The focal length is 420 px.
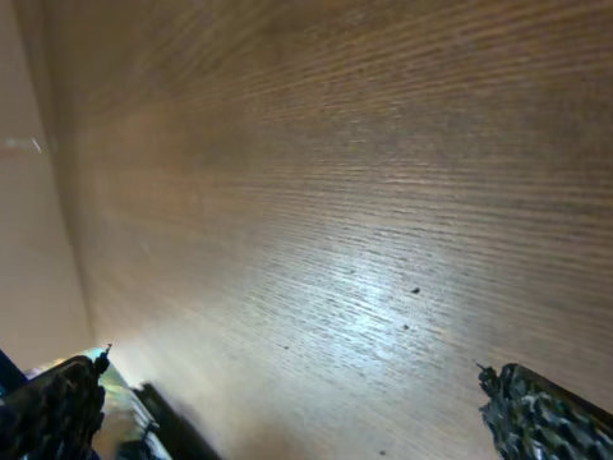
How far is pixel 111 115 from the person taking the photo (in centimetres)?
39.0

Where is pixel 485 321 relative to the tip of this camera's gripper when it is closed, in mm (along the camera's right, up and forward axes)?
(58, 6, 35)

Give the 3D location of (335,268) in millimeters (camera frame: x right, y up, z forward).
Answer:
(12, -17, 181)

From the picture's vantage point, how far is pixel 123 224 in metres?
0.445

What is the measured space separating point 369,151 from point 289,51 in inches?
2.33

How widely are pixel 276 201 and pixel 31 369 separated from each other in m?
0.797

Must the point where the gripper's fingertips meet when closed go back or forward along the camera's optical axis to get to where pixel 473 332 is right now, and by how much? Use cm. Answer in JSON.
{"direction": "forward", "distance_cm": 4.0}

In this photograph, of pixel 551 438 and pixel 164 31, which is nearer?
pixel 551 438

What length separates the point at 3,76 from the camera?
2.239 feet

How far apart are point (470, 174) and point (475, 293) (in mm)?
37

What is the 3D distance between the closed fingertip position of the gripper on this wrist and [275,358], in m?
0.153

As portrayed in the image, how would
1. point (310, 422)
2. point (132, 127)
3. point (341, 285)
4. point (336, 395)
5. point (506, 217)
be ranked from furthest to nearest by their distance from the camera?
point (132, 127) → point (310, 422) → point (336, 395) → point (341, 285) → point (506, 217)

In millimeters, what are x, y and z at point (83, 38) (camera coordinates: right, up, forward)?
(-223, 192, 409)

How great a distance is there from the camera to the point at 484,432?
0.139 m

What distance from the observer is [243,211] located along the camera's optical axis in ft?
0.765

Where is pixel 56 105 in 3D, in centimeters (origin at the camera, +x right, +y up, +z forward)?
(-36.0, 18.0, 58.8)

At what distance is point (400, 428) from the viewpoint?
0.564ft

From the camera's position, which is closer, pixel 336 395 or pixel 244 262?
pixel 336 395

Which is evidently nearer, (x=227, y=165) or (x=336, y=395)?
(x=336, y=395)

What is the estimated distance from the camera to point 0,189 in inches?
27.74

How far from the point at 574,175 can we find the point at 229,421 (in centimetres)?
30.7

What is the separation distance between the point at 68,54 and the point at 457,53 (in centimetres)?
49.6

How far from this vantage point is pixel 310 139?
17.4cm

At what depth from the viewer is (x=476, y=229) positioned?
0.125 meters

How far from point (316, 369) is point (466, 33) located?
0.163 meters

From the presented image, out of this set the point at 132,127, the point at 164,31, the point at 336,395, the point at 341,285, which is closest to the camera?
the point at 341,285

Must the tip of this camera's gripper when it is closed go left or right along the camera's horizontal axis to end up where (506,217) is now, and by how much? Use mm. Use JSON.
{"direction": "right", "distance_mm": 58}
